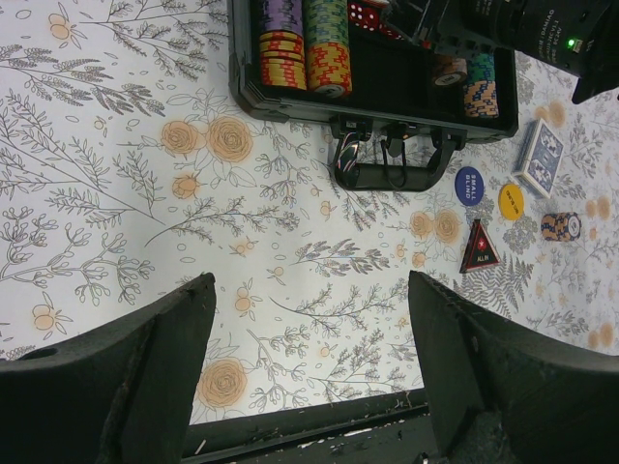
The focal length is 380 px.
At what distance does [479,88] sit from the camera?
40.9 centimetres

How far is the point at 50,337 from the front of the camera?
0.25 metres

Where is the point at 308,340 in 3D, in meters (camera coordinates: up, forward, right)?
(-0.099, 0.347, -0.007)

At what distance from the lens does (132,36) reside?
286mm

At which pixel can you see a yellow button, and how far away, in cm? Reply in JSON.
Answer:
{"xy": [511, 201], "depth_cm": 49.2}

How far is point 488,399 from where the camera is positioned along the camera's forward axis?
0.263 feet

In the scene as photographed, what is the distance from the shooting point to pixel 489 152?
1.570 feet

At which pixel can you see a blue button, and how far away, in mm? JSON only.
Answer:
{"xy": [469, 186], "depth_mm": 453}

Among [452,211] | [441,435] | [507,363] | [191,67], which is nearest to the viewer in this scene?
[507,363]

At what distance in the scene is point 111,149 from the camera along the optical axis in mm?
277

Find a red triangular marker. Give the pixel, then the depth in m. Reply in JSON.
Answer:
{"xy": [479, 248], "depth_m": 0.452}

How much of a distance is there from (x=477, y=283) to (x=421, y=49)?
0.28 m

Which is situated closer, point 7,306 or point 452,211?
point 7,306

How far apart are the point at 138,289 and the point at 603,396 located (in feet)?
0.95

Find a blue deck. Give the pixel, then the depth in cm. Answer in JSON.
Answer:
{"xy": [540, 158], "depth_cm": 50.0}

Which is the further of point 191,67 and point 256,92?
point 191,67

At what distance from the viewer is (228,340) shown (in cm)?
31.3

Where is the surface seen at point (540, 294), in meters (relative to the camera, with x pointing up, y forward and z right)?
(-0.085, 0.518, 0.310)

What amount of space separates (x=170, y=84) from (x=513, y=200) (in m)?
0.43

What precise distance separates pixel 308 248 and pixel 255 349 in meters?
0.10

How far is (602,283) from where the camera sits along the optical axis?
596mm
